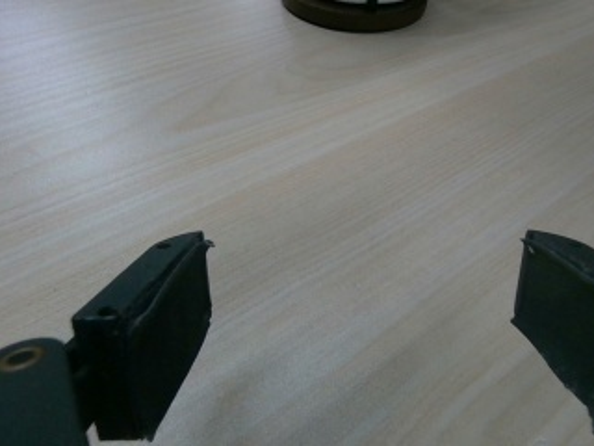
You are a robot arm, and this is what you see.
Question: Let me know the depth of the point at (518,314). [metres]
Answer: 0.090 m

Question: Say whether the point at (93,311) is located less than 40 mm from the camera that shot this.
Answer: no

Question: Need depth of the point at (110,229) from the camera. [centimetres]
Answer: 15.6 cm

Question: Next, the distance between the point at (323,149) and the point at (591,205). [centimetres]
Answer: 12.0 cm

